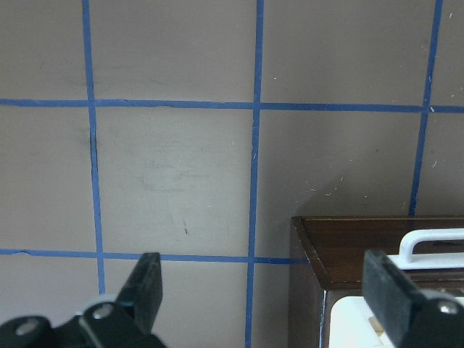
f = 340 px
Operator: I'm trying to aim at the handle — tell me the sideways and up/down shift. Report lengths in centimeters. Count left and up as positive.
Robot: -20.8, -9.2
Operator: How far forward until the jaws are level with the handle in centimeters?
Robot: 18.6
